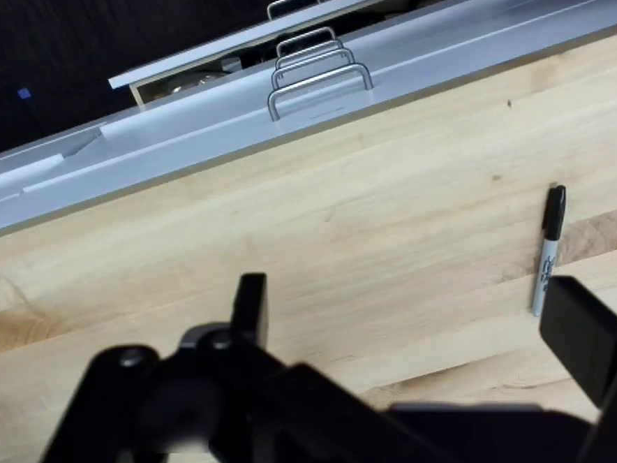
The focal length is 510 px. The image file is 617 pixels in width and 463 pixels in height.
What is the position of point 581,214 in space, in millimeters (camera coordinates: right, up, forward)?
(247, 15, 462)

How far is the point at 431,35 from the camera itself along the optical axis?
0.70 m

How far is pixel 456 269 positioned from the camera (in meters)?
0.48

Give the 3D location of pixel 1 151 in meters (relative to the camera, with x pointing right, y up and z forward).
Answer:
(-0.781, 0.202, 1.312)

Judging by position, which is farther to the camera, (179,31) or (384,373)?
(179,31)

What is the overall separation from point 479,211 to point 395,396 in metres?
0.22

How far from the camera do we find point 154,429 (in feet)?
0.35

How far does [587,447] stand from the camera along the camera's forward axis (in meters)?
0.07

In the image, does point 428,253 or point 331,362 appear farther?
point 331,362

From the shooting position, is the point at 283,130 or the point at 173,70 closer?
the point at 283,130

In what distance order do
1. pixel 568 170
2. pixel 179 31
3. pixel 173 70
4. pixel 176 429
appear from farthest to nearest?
pixel 179 31, pixel 173 70, pixel 568 170, pixel 176 429

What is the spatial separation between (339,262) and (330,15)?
2.234 ft

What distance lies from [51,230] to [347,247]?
0.26 meters

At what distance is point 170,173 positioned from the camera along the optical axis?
44.2 centimetres

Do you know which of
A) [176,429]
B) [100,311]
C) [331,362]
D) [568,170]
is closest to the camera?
[176,429]

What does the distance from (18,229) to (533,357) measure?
51.3 cm

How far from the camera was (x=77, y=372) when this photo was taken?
0.52 meters

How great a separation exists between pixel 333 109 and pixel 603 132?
0.23m

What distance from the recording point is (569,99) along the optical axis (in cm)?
41.8

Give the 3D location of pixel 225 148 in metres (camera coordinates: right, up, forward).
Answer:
(-0.074, 0.074, 0.459)

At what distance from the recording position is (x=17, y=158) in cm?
93.6

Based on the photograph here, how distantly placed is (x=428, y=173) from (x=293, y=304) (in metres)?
0.18

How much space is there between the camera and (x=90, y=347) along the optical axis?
50.3cm
